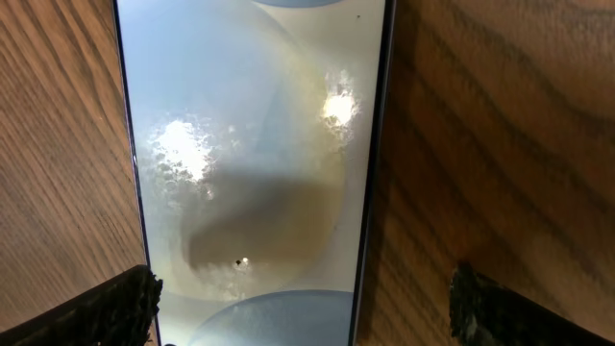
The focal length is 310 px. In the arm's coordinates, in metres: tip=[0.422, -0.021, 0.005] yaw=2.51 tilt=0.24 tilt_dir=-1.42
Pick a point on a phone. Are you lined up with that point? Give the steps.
Phone: at (255, 75)
Going straight down, the gripper lands at: (306, 279)
Offset right in the image ~ -0.014 m
Offset up in the image ~ 0.062 m
Image right, in the arm's axes = (cos(yaw), sin(yaw)) = (cos(2.51), sin(2.51)) = (-0.807, 0.590)
Image up, in the arm's axes = (-sin(yaw), cos(yaw)) = (-0.590, -0.807)
Move = offset right * image right + offset up * image up = -0.014 * (-0.807, 0.590) + 0.062 * (-0.590, -0.807) = (-0.025, -0.058) m
Target = tip + move = (0.422, -0.021) + (-0.025, -0.058) = (0.397, -0.079) m
Distance to move = sqrt((-0.025)**2 + (-0.058)**2) = 0.063 m
Lined up (within 0.02 m)? 0.063 >= 0.02, so no
